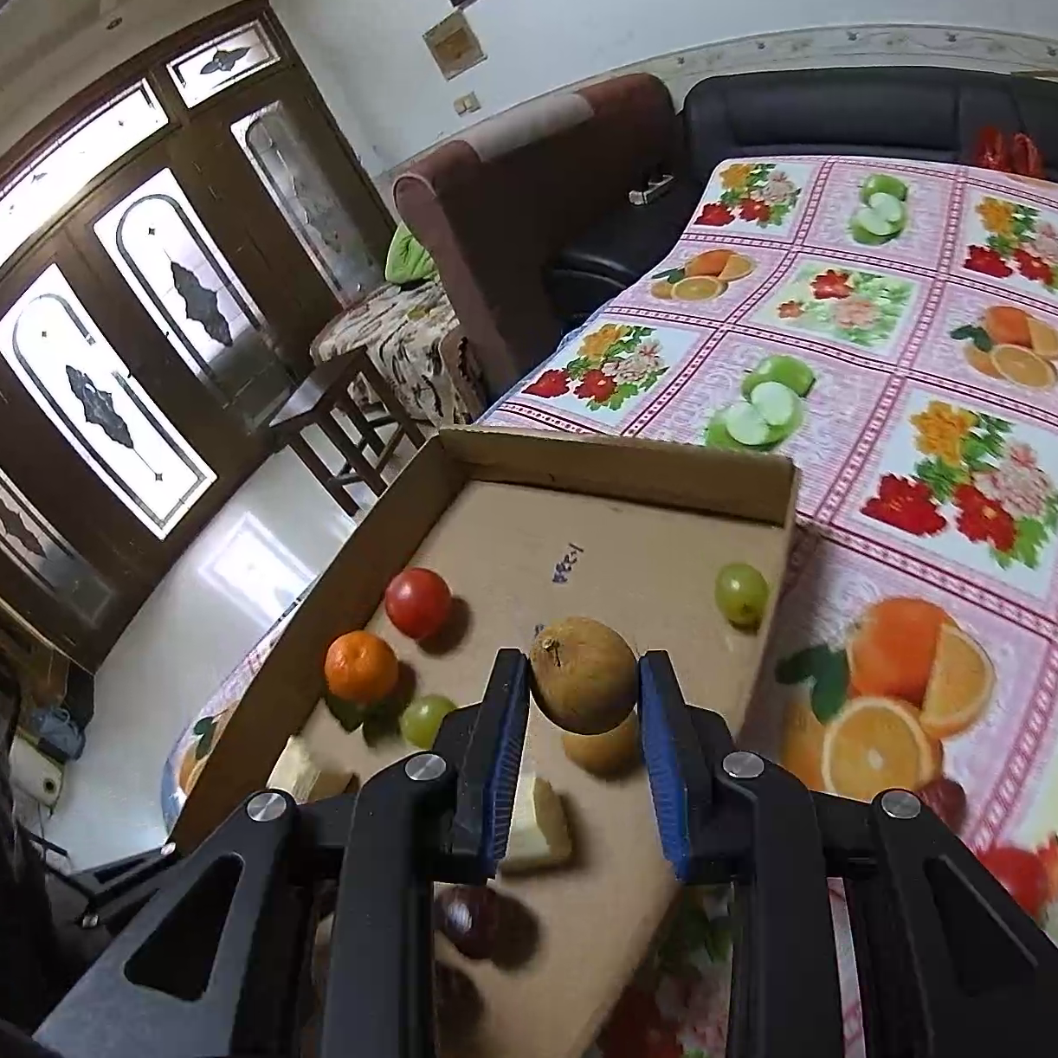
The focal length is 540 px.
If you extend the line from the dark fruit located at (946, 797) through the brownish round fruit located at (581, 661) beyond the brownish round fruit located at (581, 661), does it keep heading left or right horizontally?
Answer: left
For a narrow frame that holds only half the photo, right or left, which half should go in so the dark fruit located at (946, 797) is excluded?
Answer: left
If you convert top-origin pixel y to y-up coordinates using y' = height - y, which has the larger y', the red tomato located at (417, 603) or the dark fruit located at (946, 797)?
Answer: the red tomato
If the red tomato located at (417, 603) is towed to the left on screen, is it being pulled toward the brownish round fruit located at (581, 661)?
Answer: no
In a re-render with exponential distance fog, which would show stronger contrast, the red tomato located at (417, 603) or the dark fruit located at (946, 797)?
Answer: the dark fruit
